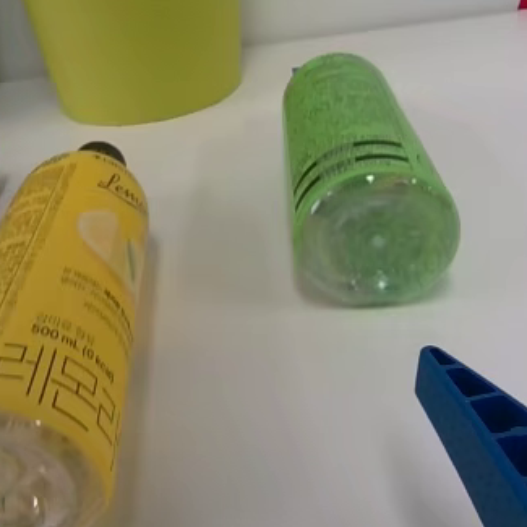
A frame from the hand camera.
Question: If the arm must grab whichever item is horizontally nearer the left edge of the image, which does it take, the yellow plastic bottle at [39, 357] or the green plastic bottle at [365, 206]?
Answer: The yellow plastic bottle

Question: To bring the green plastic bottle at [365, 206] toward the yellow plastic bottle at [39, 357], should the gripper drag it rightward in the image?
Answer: No

